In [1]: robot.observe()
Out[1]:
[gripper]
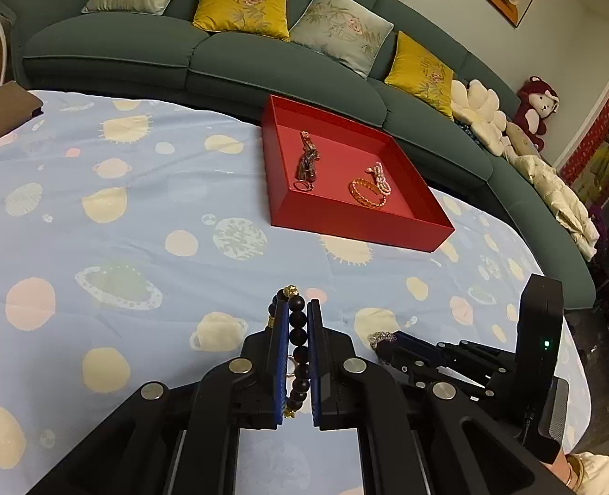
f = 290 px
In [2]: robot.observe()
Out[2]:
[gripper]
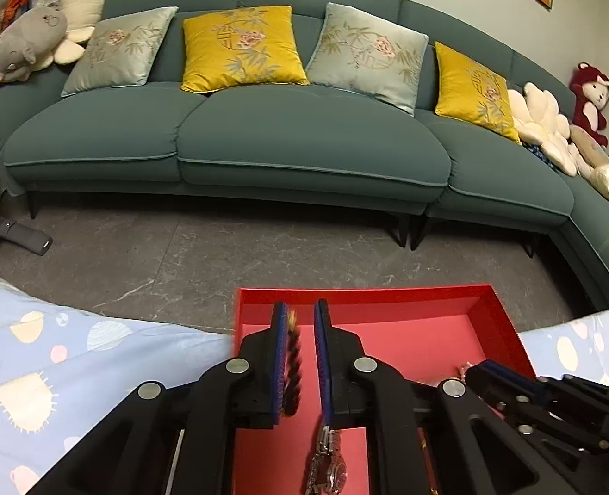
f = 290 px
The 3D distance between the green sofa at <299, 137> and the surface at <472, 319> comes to 0.523 meters.
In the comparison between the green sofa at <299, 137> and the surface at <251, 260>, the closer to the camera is the green sofa at <299, 137>.
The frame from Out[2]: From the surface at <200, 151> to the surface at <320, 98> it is 0.393 meters.
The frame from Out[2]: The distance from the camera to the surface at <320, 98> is 0.761 meters.
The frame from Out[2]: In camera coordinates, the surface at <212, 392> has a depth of 0.066 meters.
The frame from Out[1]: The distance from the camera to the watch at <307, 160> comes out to 0.385 meters.
